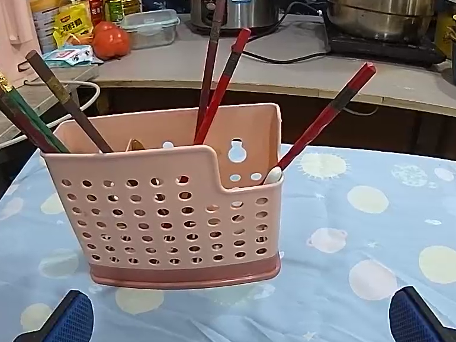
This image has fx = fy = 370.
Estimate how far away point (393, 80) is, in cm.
66.4
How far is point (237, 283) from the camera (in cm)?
32.9
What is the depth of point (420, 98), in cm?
60.3
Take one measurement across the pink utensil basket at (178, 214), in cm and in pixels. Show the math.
Real size ≈ 15.9 cm
Opposite edges: (159, 111), (172, 288)
Size in the image = √((172 - 159)² + (288 - 111)²) = 177 px
